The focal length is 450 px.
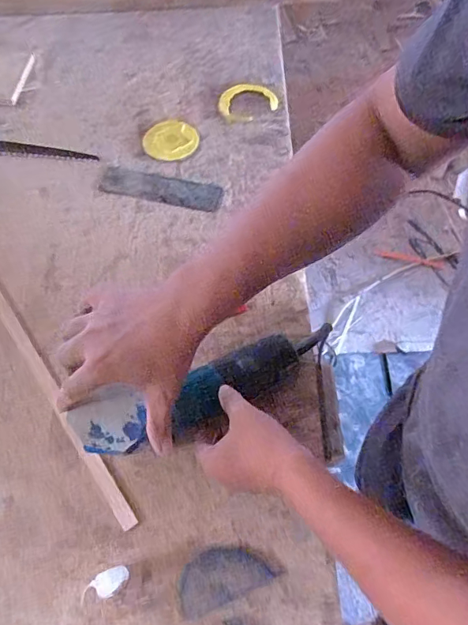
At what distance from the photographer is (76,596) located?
0.441m

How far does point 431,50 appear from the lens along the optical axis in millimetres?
304

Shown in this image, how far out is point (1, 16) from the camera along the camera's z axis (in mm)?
958

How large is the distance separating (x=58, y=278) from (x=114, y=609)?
43.4cm

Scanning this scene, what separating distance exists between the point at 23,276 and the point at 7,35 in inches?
24.31

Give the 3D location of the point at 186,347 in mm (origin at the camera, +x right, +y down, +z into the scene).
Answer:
(-43, 32, 386)

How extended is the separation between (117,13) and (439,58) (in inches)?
34.72

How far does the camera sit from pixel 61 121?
0.814 meters

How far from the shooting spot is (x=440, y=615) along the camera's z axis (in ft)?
0.935

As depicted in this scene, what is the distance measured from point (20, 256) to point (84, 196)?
5.83 inches

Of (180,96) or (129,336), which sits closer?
(129,336)

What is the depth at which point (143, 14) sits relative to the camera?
3.142ft

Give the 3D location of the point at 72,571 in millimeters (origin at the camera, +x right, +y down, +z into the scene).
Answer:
(-177, 283, 454)

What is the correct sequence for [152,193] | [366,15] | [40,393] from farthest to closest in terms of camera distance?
[366,15]
[152,193]
[40,393]

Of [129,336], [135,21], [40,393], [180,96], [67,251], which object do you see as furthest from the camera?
[135,21]

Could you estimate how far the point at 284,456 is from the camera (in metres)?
0.389

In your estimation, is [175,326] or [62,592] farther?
[62,592]

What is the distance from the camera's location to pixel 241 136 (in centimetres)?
80.3

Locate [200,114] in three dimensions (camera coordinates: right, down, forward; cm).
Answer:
(-6.4, -34.3, 82.5)

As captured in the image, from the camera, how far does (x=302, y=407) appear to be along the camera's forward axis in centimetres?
56.3

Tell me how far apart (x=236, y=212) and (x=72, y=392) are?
1.404 feet

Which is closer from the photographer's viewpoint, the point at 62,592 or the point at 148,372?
the point at 148,372

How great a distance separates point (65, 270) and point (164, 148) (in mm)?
277
